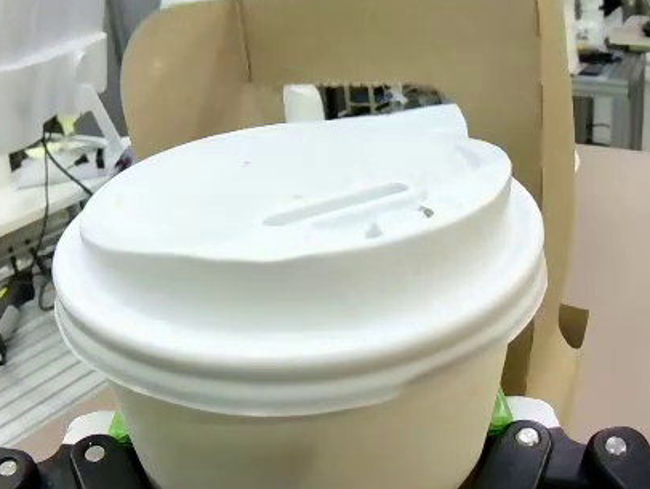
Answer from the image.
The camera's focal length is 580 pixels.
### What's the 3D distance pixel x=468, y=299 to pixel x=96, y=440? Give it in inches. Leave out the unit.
2.8

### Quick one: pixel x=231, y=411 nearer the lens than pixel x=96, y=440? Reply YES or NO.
YES

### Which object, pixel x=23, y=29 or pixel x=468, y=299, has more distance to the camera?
pixel x=23, y=29

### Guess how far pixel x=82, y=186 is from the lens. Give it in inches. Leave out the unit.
34.0

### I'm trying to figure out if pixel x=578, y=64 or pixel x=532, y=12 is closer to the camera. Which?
pixel x=532, y=12

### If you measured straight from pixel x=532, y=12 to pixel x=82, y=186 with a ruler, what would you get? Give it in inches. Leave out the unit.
33.9

